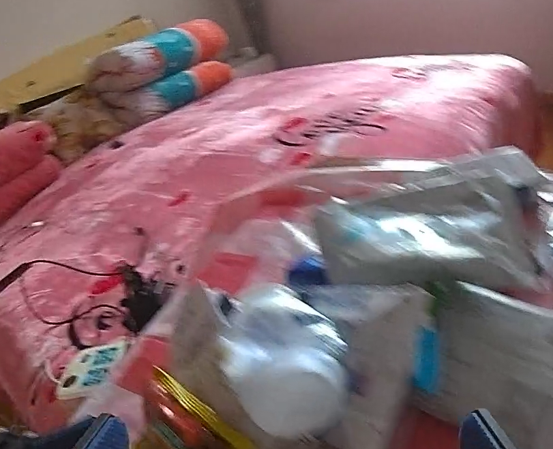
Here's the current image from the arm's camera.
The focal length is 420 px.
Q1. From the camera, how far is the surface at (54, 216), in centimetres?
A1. 119.7 cm

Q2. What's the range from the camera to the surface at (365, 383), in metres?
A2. 0.182 m

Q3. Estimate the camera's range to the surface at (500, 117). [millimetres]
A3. 931 mm

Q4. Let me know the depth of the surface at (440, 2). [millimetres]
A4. 2169 mm

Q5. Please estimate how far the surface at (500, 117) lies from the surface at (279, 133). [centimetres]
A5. 55.9 cm

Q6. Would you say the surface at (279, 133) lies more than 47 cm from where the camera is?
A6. Yep

